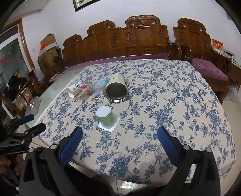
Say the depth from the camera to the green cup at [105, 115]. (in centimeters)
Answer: Its depth is about 26.2cm.
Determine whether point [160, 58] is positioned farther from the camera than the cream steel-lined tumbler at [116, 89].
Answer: Yes
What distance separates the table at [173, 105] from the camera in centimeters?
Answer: 31.0cm or so.
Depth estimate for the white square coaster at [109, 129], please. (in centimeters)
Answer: Roughly 29.4cm.
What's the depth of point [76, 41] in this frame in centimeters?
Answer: 141.8cm.
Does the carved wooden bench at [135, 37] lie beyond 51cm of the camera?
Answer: Yes
